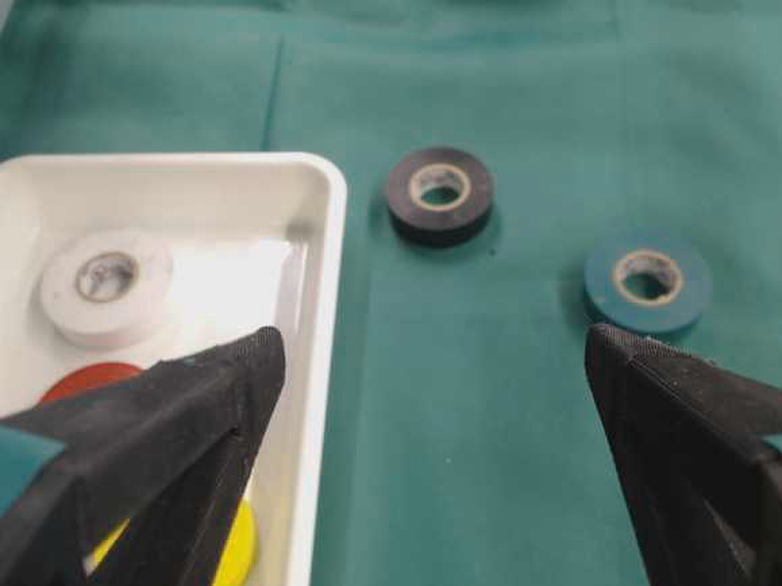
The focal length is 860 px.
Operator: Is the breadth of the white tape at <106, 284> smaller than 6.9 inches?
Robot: Yes.
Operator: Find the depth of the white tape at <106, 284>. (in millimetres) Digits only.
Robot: 520
